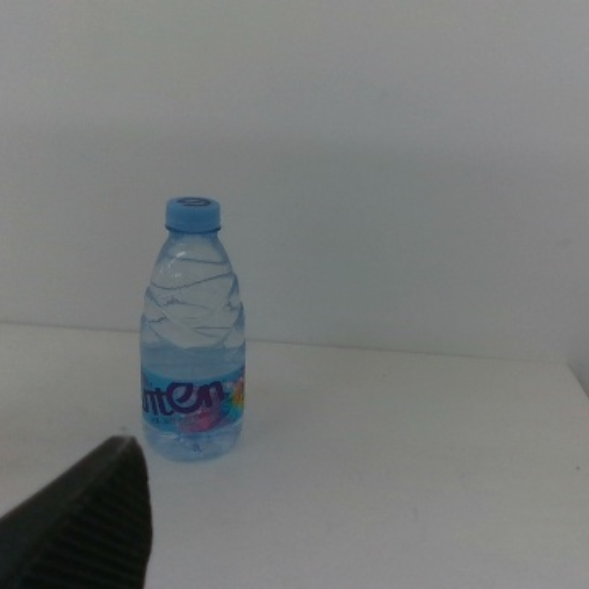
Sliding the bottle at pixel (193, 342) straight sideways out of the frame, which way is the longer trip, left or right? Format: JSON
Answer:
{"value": "right"}
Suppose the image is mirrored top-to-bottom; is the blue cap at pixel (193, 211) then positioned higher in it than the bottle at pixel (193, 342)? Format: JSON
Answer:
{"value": "no"}
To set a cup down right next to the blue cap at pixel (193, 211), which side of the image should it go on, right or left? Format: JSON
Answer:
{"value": "left"}
